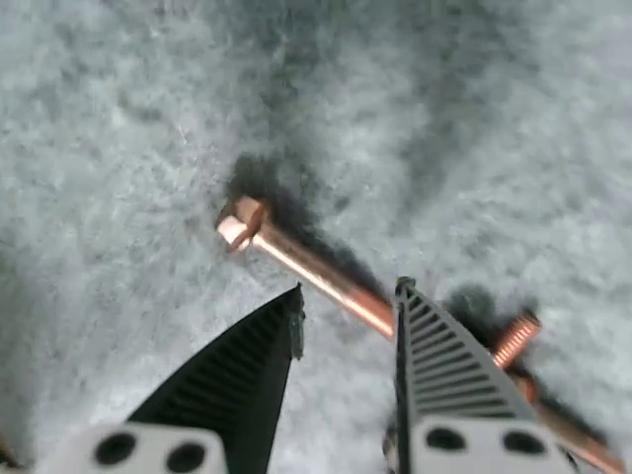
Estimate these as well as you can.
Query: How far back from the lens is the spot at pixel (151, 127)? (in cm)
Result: 13.0 centimeters
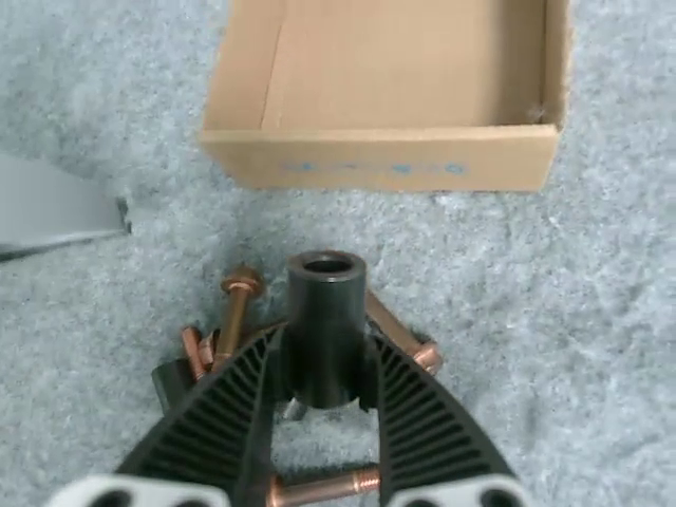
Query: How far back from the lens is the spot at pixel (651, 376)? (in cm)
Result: 18.5 centimeters
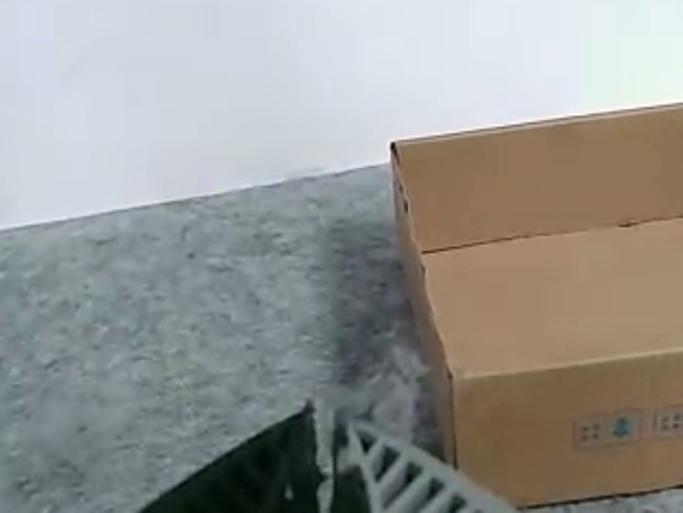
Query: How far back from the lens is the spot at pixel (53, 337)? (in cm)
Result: 38.6 centimeters
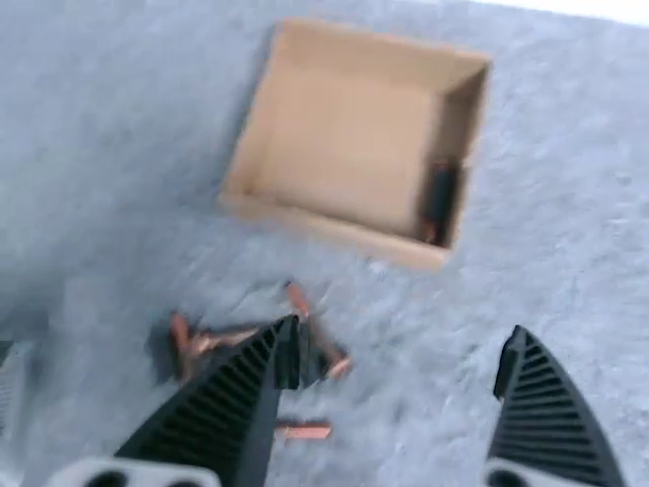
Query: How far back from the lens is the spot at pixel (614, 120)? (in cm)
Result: 35.1 centimeters
